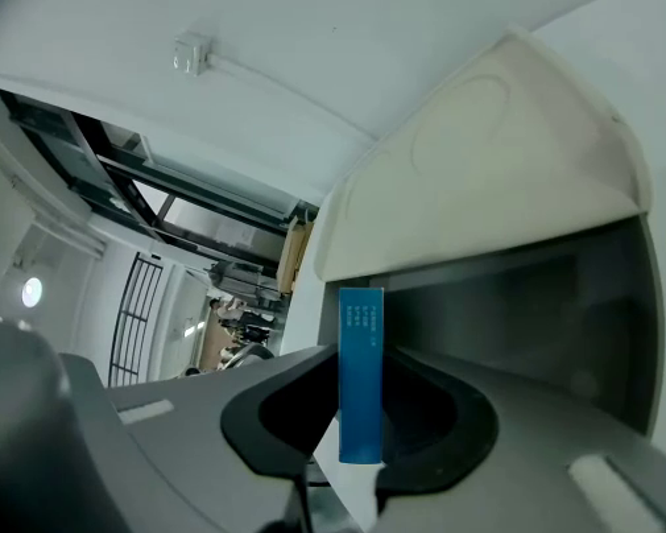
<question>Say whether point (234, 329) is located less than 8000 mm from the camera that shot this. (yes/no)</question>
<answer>Yes</answer>
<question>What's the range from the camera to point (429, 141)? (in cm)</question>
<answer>11.4 cm</answer>
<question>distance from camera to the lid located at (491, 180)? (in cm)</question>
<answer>6.7 cm</answer>
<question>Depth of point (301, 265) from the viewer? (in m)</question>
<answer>0.690 m</answer>
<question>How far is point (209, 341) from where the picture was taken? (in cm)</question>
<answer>491.0 cm</answer>
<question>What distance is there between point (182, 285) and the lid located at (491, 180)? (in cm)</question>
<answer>599.6 cm</answer>
